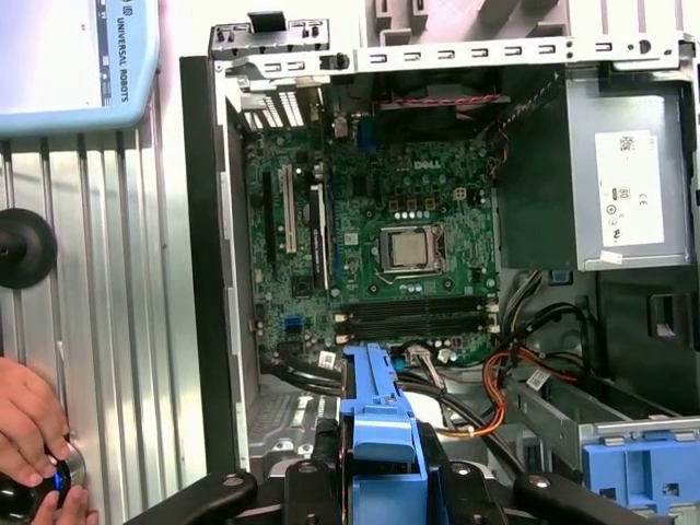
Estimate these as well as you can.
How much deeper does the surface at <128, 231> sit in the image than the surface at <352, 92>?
Just about 0.139 m.
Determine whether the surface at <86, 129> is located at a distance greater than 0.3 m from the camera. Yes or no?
yes
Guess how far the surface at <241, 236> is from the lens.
It's 0.407 m away.
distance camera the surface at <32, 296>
Roughly 0.448 m.
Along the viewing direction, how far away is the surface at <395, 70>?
0.278 m.
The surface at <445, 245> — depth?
Roughly 0.430 m.
